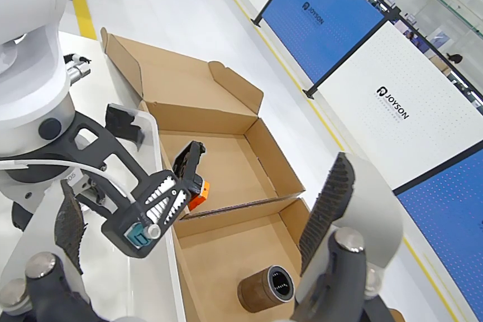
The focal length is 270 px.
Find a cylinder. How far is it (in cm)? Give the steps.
Pixel: (269, 288)
Endpoints: (238, 297), (292, 279)
Apparent size = √((292 − 238)² + (297 − 279)²) = 57 px
Actual size ≈ 8.3 cm
Depth = focal length × actual size / apparent size = 270 × 8.3 / 57 = 39.3 cm
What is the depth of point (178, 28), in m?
2.257
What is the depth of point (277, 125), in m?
2.198
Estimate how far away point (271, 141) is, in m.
0.638
